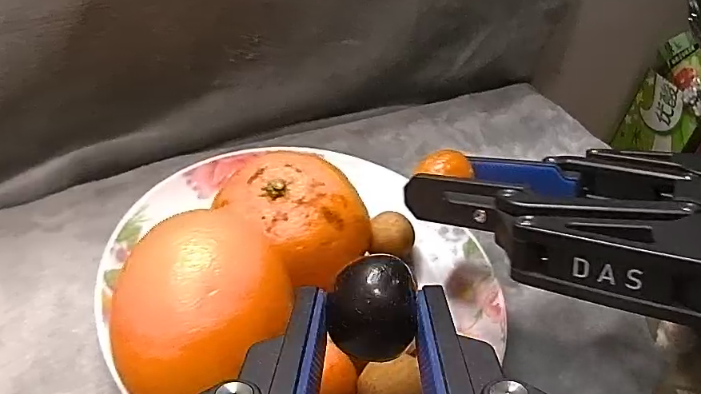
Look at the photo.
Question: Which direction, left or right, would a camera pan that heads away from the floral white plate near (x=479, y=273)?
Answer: left

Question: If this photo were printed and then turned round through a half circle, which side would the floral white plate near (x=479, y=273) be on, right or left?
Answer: left

